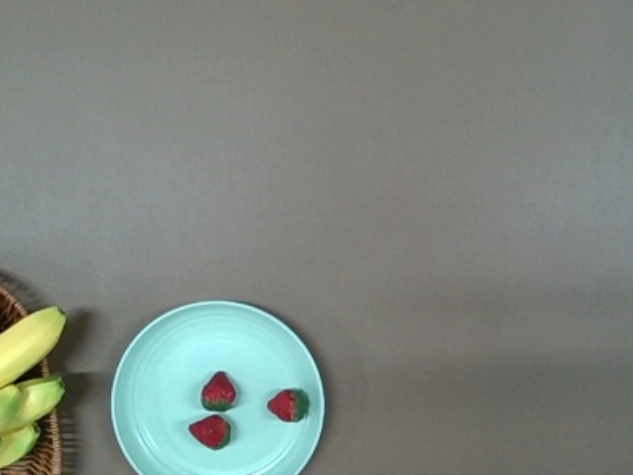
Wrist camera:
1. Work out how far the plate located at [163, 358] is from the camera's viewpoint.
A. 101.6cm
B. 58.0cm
B.
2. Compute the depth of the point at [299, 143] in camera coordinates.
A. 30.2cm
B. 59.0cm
B.
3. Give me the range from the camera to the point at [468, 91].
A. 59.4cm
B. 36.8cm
A.
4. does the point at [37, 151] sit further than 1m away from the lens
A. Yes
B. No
B.
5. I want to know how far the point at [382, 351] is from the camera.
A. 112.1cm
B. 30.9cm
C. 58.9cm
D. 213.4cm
C.
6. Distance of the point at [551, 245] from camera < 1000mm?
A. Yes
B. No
A.
